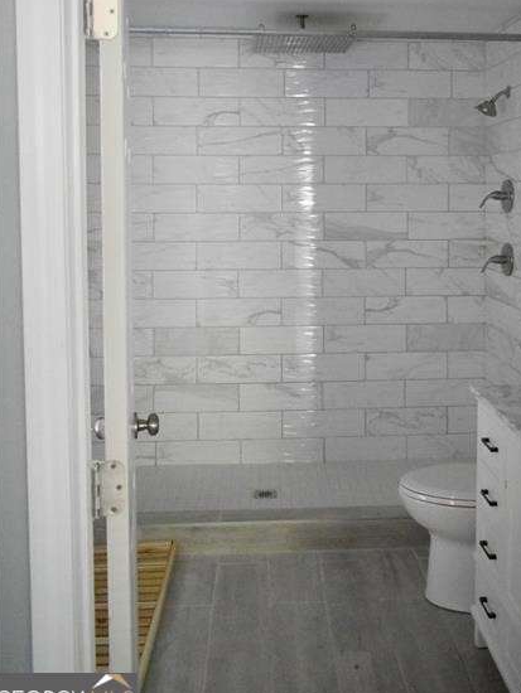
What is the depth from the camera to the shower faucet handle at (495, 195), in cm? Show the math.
Opposite edges: (479, 204), (514, 204)
Physical span across the line of sight ~ 18.4 cm
Span in the image = 514 - 479 = 35 px
Focal length ~ 800 px
Depth = focal length * physical span / span in the image = 800 * 18.4 / 35 = 420.6 cm
